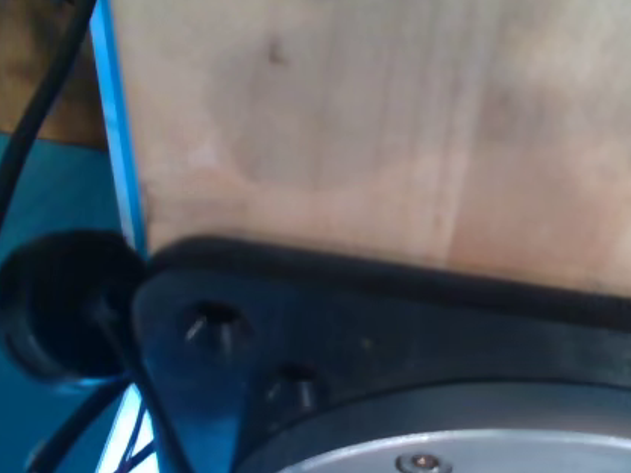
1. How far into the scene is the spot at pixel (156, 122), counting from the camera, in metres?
About 0.115 m
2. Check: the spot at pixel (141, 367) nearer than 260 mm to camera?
Yes
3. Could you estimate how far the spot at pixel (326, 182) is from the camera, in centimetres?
About 11.6 cm
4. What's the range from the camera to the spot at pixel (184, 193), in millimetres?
About 122 mm
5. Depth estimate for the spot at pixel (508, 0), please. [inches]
About 3.8 in
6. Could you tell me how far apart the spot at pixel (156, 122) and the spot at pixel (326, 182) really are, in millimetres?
About 22 mm
